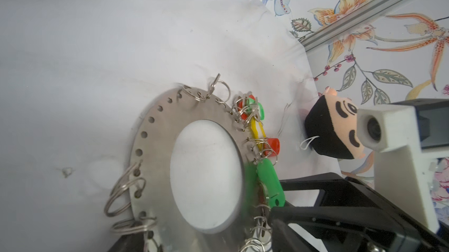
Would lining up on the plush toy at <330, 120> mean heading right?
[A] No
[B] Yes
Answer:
B
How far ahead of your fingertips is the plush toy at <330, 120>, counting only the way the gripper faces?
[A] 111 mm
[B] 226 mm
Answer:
B
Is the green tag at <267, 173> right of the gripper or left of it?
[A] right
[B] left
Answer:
A
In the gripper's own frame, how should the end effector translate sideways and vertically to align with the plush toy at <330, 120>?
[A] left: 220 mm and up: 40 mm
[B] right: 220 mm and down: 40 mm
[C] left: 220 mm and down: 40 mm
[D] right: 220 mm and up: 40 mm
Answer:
B
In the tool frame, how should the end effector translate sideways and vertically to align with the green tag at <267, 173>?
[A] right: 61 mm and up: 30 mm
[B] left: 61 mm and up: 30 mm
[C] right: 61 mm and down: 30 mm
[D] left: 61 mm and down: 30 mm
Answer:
C
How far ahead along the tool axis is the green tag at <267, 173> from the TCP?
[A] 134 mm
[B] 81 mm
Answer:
B
